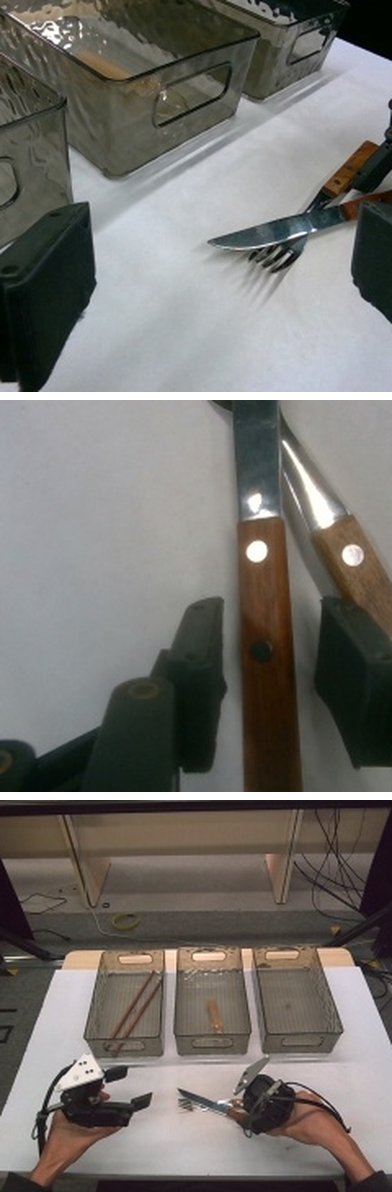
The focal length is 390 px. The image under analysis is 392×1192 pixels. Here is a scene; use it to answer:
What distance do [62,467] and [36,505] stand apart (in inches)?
0.58

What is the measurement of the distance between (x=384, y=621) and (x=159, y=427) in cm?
9.2

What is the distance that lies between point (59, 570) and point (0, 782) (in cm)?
8.0

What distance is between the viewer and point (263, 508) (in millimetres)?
108

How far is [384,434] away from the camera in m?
0.115

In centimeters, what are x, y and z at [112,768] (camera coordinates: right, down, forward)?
(-1.1, 2.3, 5.3)

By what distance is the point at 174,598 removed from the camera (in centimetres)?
11.9

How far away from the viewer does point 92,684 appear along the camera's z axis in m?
0.120

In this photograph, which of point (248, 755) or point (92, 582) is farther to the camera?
point (92, 582)

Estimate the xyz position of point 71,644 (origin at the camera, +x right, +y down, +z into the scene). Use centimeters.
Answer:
(-3.8, 1.5, 12.2)

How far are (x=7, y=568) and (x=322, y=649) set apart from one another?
100 millimetres

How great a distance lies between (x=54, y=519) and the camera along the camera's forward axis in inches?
5.04

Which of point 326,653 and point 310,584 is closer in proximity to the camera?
point 326,653

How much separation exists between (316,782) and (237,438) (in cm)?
10.4

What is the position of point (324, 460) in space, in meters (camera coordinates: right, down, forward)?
(0.040, -0.042, 0.117)

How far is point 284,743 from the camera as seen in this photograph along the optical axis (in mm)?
98

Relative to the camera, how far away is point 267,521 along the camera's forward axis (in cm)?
10.5

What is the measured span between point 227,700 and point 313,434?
3.43 inches

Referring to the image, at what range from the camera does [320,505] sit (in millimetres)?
107

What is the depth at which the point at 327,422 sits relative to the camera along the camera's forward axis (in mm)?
118

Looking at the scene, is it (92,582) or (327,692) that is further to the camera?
(92,582)
